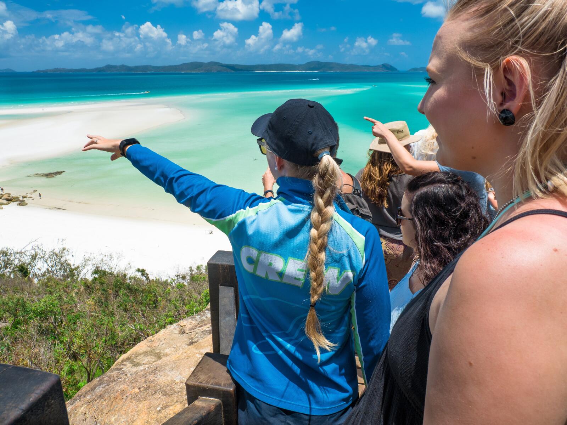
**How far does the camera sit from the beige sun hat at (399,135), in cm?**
282 cm

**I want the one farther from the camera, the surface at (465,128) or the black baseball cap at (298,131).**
the black baseball cap at (298,131)

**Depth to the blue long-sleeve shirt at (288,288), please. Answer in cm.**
137 cm

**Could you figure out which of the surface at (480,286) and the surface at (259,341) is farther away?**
the surface at (259,341)

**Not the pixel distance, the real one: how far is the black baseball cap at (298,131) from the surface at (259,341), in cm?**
53 cm

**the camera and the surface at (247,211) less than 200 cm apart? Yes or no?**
yes

